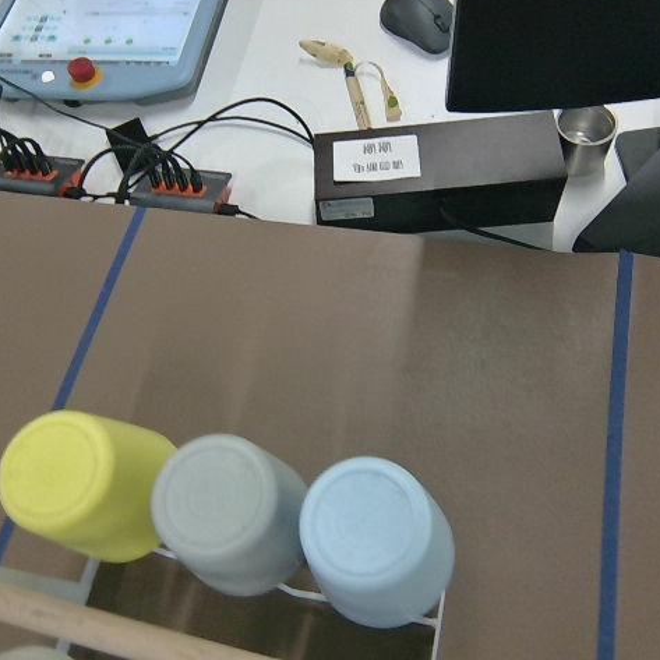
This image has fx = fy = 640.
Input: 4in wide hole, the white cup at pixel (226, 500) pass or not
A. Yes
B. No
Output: A.
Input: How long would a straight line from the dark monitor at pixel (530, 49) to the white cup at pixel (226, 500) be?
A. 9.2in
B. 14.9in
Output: B.
